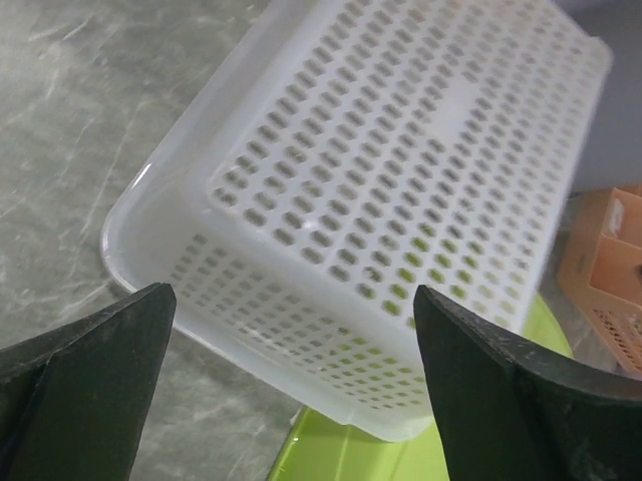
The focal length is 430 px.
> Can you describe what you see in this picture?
Between two dark gripper fingers, an upturned white plastic basket full of holes rests partly over a lime-green object on a grey surface, with part of an orange-brown container at the right.
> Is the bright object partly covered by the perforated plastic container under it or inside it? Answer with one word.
Under
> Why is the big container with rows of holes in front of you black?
It's white, not black.
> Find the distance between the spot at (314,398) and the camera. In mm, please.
About 288 millimetres
